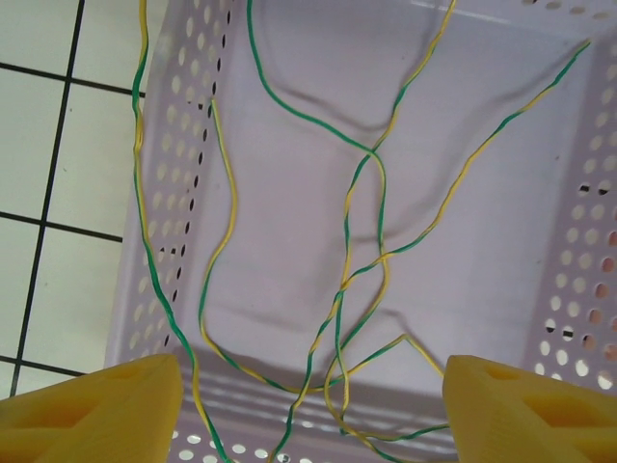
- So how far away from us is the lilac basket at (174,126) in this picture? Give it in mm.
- 194 millimetres.
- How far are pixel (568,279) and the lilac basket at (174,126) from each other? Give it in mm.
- 248 millimetres.
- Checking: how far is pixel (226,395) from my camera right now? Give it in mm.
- 266 millimetres.
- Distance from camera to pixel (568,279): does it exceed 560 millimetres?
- Nope.
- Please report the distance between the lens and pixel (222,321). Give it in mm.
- 262 millimetres.
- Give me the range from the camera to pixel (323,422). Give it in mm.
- 267 millimetres.
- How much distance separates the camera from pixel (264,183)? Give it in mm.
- 256 millimetres.
